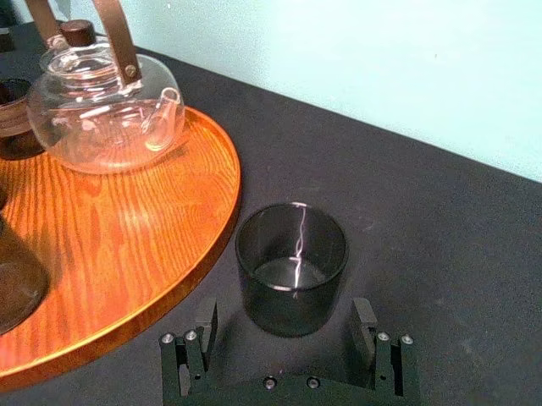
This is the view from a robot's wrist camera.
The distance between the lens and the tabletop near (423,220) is 28 cm.
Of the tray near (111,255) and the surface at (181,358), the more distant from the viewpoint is the tray near (111,255).
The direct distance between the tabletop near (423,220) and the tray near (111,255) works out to 26 cm.
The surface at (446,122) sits 34 cm from the camera.
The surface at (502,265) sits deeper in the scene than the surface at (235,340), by 3 cm.
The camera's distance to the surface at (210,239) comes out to 27 cm.
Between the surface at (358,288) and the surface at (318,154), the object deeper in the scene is the surface at (318,154).
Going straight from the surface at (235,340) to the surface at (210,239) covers 8 cm.
